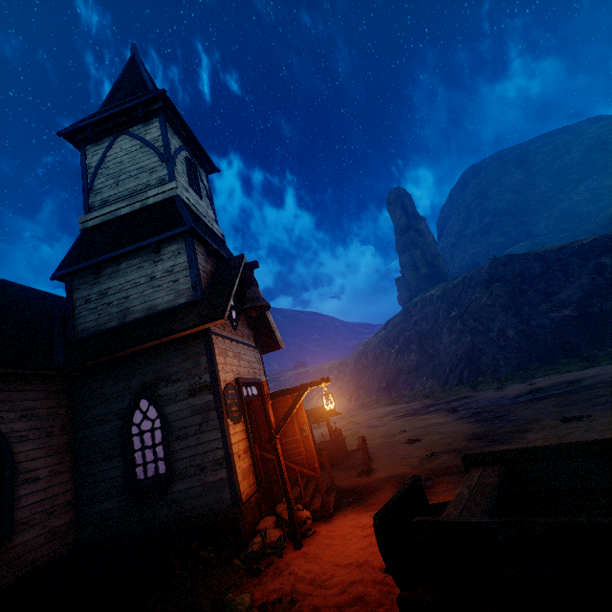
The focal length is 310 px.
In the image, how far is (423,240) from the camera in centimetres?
6525

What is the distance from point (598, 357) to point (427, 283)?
43867mm

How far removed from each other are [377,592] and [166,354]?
6.38 metres

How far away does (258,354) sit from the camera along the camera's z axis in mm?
11273

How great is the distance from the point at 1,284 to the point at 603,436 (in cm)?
1933

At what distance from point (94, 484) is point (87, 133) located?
11.2 m

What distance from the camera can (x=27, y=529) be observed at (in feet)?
20.3

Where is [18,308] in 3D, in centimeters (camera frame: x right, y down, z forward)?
(-927, 8, 987)

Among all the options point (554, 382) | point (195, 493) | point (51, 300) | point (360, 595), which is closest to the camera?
point (360, 595)

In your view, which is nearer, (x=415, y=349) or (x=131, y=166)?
(x=131, y=166)

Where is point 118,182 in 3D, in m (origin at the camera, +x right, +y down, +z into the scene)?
(-6.23, -4.10, 10.14)

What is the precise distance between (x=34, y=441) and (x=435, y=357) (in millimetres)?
38278

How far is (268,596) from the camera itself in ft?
16.0

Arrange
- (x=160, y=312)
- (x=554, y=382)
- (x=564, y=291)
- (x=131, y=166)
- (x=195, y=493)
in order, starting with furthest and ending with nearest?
(x=564, y=291), (x=554, y=382), (x=131, y=166), (x=160, y=312), (x=195, y=493)

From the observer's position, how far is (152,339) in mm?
7055

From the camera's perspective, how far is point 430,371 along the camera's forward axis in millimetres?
36750

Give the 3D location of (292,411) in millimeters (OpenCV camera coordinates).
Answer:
(-305, 2325, 6734)

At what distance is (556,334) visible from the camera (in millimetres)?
25094

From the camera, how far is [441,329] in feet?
133

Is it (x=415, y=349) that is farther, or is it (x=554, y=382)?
(x=415, y=349)

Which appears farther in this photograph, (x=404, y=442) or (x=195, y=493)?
(x=404, y=442)

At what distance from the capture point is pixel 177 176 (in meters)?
10.1

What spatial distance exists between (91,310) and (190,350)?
3423 mm
